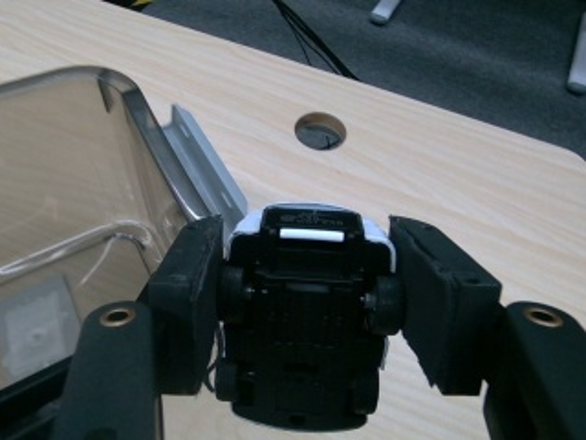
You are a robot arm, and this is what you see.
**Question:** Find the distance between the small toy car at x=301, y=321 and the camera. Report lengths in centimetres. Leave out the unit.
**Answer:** 8.4

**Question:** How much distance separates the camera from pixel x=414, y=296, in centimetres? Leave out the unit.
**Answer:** 8.1

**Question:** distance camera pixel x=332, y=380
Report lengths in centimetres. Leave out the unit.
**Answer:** 8.9

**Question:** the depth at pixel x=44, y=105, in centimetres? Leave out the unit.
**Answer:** 21.1

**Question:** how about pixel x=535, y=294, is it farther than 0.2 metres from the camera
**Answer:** yes

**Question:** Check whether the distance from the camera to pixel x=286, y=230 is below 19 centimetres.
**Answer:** yes

